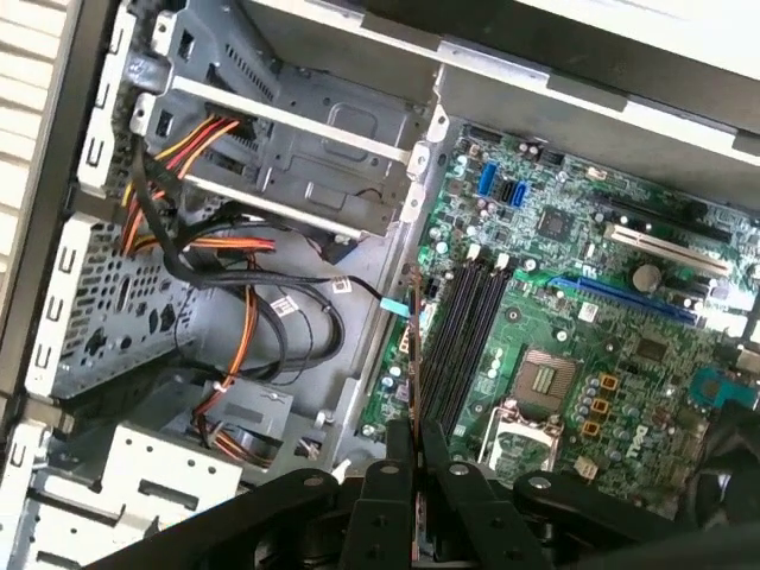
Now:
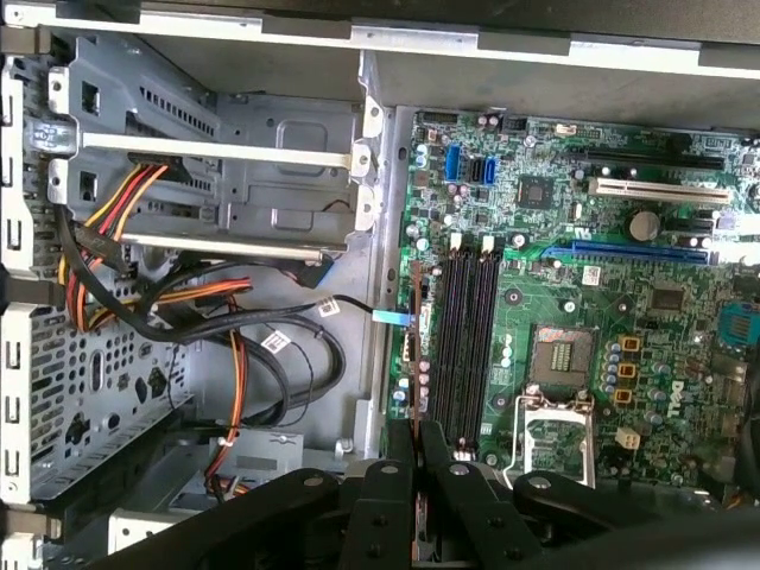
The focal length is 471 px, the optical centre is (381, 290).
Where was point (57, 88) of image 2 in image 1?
[162, 30]
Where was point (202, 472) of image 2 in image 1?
[191, 410]
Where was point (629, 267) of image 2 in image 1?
[624, 313]
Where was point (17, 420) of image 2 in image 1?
[56, 319]
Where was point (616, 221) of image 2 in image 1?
[622, 268]
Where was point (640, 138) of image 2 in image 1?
[661, 197]
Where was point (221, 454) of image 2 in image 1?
[213, 397]
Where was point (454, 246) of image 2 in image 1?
[470, 256]
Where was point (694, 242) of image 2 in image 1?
[687, 303]
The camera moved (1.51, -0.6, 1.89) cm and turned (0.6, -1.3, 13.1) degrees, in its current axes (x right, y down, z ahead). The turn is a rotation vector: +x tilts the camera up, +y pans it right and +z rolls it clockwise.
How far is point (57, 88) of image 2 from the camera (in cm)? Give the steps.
Match in image 1: (162, 30)
Lens distortion: small
Without the rotation = (162, 30) rotated by (-0.6, 1.3, -13.1) degrees = (124, 93)
Disparity in x = 124 - 57 = 67 px
Pixels from centre = 124 - 381 = -257 px
Depth = (focal length · move right - pixels from centre · move ahead) / disparity = (471 · 1.51 - (-257) · 1.89) / 67 = (711.21 - (-485.73)) / 67 = 1196.94 / 67 = 17.9 cm
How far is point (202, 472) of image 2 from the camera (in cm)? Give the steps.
Match in image 1: (191, 410)
Lens distortion: small
Without the rotation = (191, 410) rotated by (-0.6, 1.3, -13.1) degrees = (235, 453)
Disparity in x = 235 - 202 = 33 px
Pixels from centre = 235 - 381 = -146 px
Depth = (focal length · move right - pixels from centre · move ahead) / disparity = (471 · 1.51 - (-146) · 1.89) / 33 = (711.21 - (-275.94)) / 33 = 987.15 / 33 = 29.9 cm
